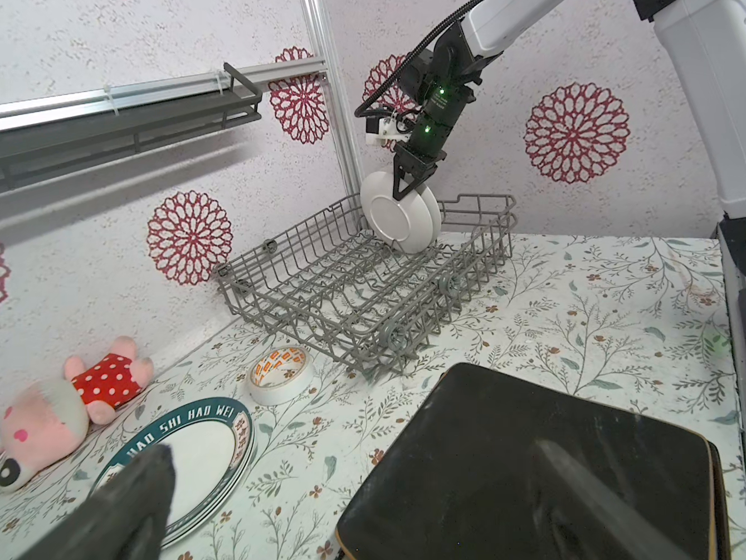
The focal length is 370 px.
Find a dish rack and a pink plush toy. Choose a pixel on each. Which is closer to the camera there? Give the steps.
Dish rack: pixel (330, 286), depth ≈ 74.6 cm
Pink plush toy: pixel (40, 430), depth ≈ 48.4 cm
Depths: 48.4 < 74.6
Answer: pink plush toy
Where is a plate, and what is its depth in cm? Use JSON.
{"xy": [207, 430], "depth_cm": 47.2}
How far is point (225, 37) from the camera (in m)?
0.748
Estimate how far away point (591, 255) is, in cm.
63.7
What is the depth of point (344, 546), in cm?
27.1
